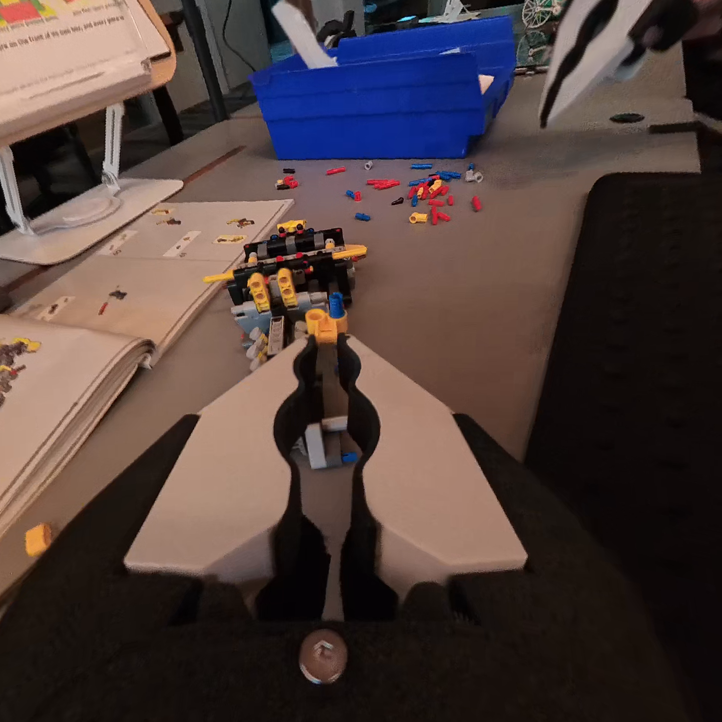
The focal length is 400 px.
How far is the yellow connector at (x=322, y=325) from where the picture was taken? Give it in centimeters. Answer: It's 14.2 cm away.
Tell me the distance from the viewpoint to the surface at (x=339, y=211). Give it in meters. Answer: It's 0.433 m away.
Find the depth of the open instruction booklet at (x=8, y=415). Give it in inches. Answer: About 9.6 in from the camera.
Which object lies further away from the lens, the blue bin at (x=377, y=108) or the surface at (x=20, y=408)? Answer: The blue bin at (x=377, y=108) is more distant.
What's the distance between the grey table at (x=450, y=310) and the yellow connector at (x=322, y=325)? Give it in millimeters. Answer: Straight line: 169 mm.
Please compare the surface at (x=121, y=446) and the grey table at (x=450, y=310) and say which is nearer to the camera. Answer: That's the surface at (x=121, y=446).
